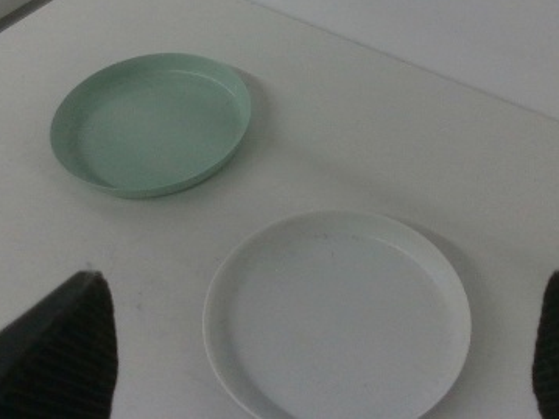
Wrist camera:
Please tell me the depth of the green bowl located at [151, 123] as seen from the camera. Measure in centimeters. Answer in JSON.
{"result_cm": 66.4}
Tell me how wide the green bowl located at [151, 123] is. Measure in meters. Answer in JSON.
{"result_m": 0.183}
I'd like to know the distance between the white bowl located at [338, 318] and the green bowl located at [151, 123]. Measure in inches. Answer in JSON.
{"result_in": 10.4}
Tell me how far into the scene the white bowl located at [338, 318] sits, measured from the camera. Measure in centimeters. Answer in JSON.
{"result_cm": 51.8}
